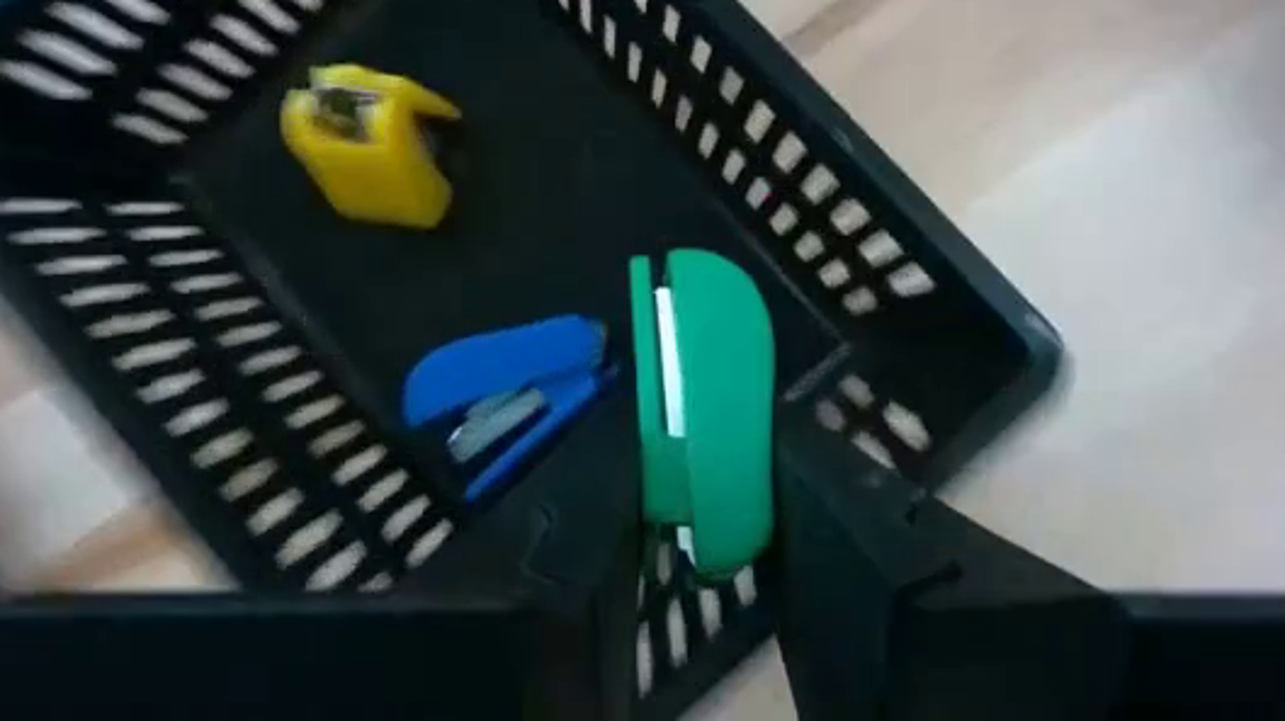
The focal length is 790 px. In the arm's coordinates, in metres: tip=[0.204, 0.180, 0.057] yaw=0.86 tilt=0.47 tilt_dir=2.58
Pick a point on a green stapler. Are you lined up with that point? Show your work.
Green stapler: pixel (705, 418)
Where the gripper would land: (696, 427)
Error right in the image ≈ 0.001 m
Error up in the image ≈ 0.002 m
Image right, in the arm's axes = (cos(yaw), sin(yaw)) = (cos(0.86), sin(0.86)) = (0.652, 0.758)
Image up, in the arm's axes = (-sin(yaw), cos(yaw)) = (-0.758, 0.652)
Move = error right * image right + error up * image up = 0.001 * (0.652, 0.758) + 0.002 * (-0.758, 0.652) = (-0.001, 0.002) m
Target = tip + move = (0.204, 0.180) + (-0.001, 0.002) = (0.203, 0.182) m
Distance to move = sqrt((-0.001)^2 + 0.002^2) = 0.002 m
Lined up (within 0.02 m)? 0.002 < 0.02, so yes
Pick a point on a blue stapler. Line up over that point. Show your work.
Blue stapler: pixel (501, 394)
Where the gripper would land: (696, 427)
Error right in the image ≈ -0.037 m
Error up in the image ≈ 0.003 m
Image right, in the arm's axes = (cos(yaw), sin(yaw)) = (cos(0.86), sin(0.86)) = (0.652, 0.758)
Image up, in the arm's axes = (-sin(yaw), cos(yaw)) = (-0.758, 0.652)
Move = error right * image right + error up * image up = -0.037 * (0.652, 0.758) + 0.003 * (-0.758, 0.652) = (-0.026, -0.026) m
Target = tip + move = (0.204, 0.180) + (-0.026, -0.026) = (0.178, 0.154) m
Distance to move = sqrt((-0.026)^2 + (-0.026)^2) = 0.037 m
Lined up before the move (within 0.02 m)? 0.037 >= 0.02, so no
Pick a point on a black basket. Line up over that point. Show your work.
Black basket: pixel (129, 115)
Where the gripper would land: (696, 427)
Error right in the image ≈ -0.113 m
Error up in the image ≈ 0.060 m
Image right, in the arm's axes = (cos(yaw), sin(yaw)) = (cos(0.86), sin(0.86)) = (0.652, 0.758)
Image up, in the arm's axes = (-sin(yaw), cos(yaw)) = (-0.758, 0.652)
Move = error right * image right + error up * image up = -0.113 * (0.652, 0.758) + 0.060 * (-0.758, 0.652) = (-0.119, -0.047) m
Target = tip + move = (0.204, 0.180) + (-0.119, -0.047) = (0.085, 0.133) m
Distance to move = sqrt((-0.119)^2 + (-0.047)^2) = 0.128 m
Lined up before the move (within 0.02 m)? 0.128 >= 0.02, so no
